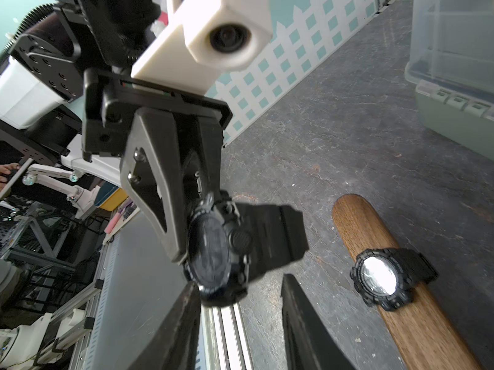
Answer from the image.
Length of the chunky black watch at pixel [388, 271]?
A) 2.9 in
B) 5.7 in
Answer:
A) 2.9 in
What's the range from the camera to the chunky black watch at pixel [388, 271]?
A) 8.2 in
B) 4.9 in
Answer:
A) 8.2 in
